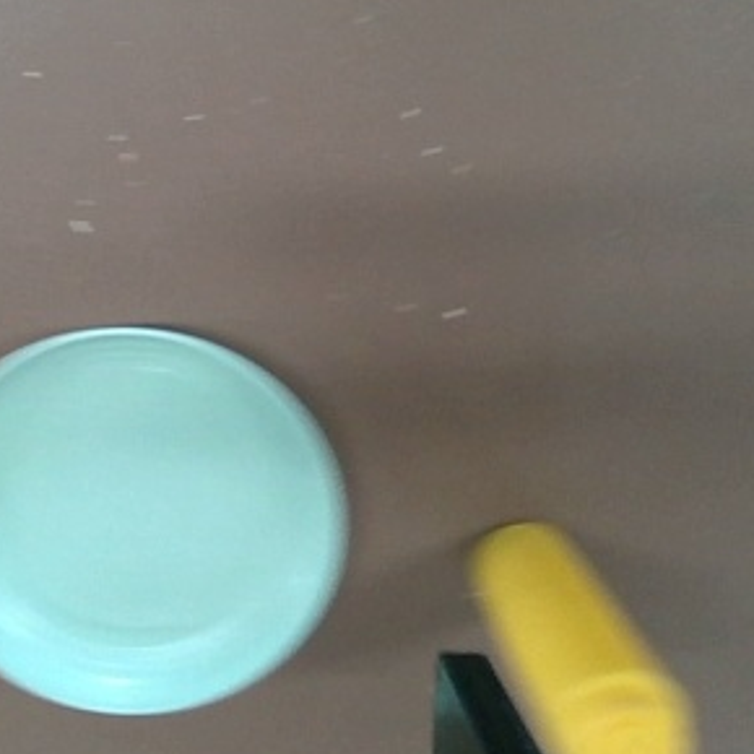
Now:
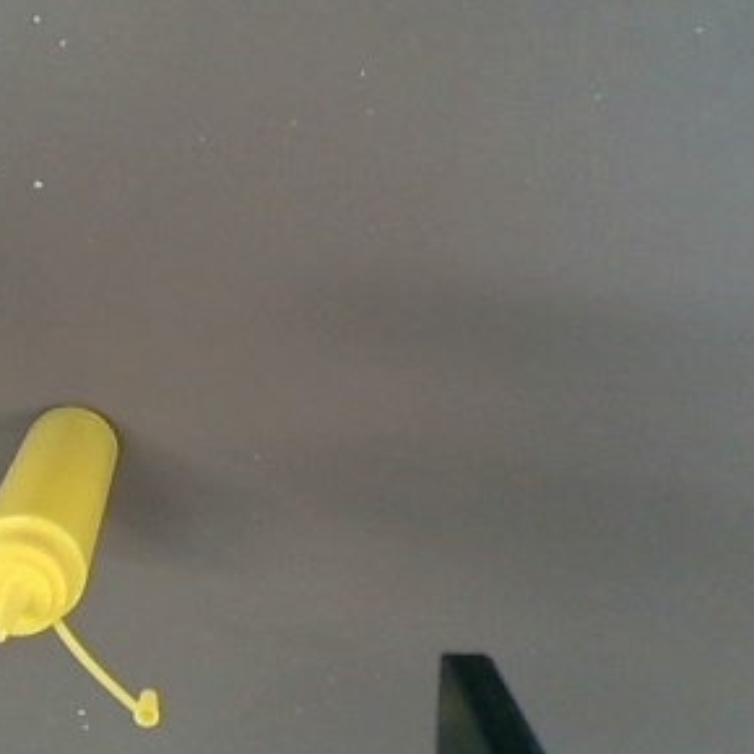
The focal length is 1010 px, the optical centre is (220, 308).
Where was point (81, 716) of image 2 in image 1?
out of view
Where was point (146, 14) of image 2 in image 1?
[543, 118]
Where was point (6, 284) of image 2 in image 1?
[438, 414]
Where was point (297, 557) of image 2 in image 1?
out of view
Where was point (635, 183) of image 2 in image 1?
out of view
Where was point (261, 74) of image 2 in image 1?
[667, 150]
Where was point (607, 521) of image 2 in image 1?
out of view
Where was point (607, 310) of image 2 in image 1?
out of view
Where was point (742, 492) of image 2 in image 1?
out of view
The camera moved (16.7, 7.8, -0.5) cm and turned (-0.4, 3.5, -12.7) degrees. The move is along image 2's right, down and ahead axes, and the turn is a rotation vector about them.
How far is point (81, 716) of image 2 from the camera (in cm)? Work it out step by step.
In image 1: out of view, so can't triangulate
Depth by eye ≈ 55.8 cm
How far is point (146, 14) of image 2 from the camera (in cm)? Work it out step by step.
In image 1: (543, 118)
Lens distortion: small
Without the rotation = (543, 118) rotated by (0.4, -3.5, 12.7) degrees = (511, 182)
Parallax in x = 511 − 146 = 365 px
Pixels from centre = 511 − 220 = 291 px
Depth = (focal length × move right − pixels from centre × move ahead) ÷ parallax = (1010 × 16.7 − 291 × (-0.5)) ÷ 365 = (16867 − (-145.5)) ÷ 365 = 17012.5 ÷ 365 = 46.6 cm
